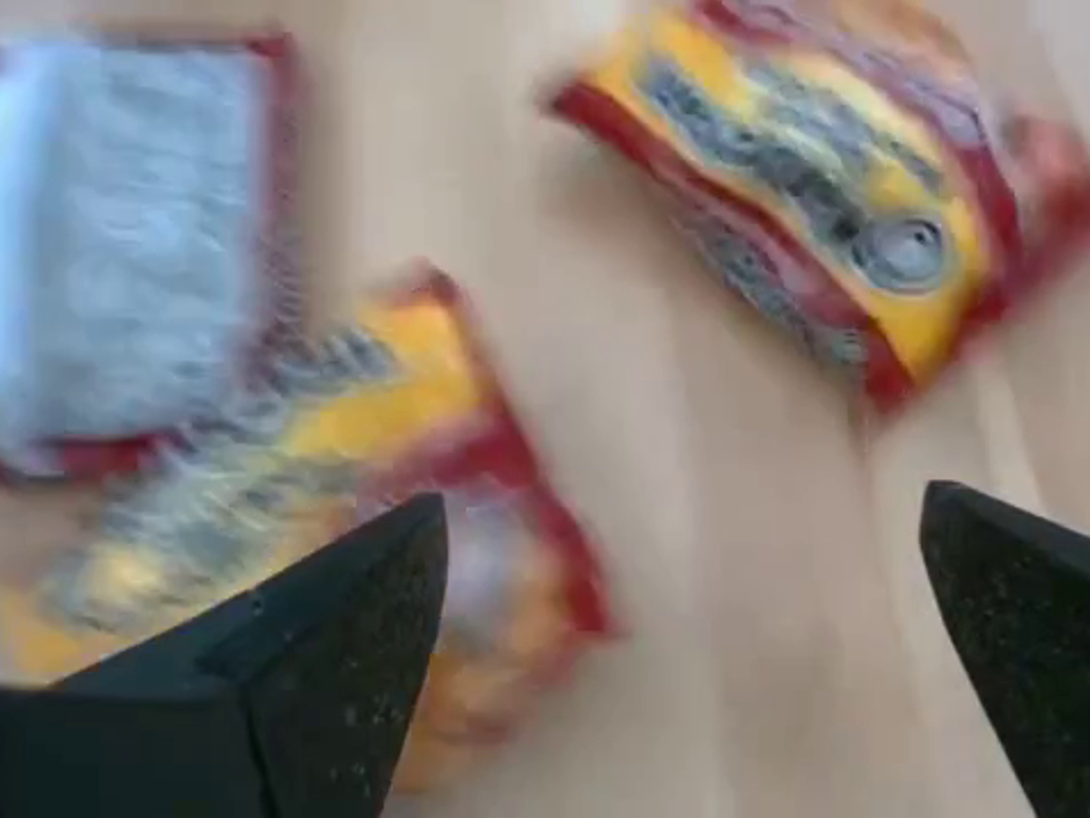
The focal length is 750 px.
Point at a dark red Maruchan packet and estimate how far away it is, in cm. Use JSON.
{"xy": [883, 204], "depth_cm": 17.9}
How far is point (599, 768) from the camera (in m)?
0.175
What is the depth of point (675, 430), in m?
0.203
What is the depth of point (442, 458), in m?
0.161
